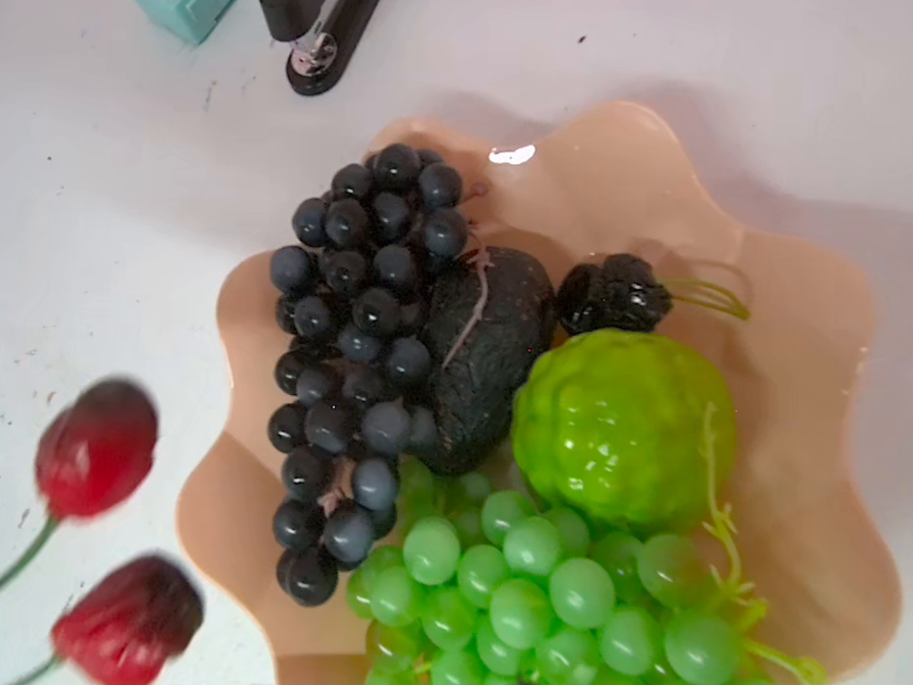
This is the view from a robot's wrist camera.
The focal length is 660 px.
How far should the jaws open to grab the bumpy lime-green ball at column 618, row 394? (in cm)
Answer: I'd say 7 cm.
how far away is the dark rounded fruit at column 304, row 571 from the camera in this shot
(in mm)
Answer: 234 mm.
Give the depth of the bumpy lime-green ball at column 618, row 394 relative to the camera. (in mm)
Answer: 210 mm or so.
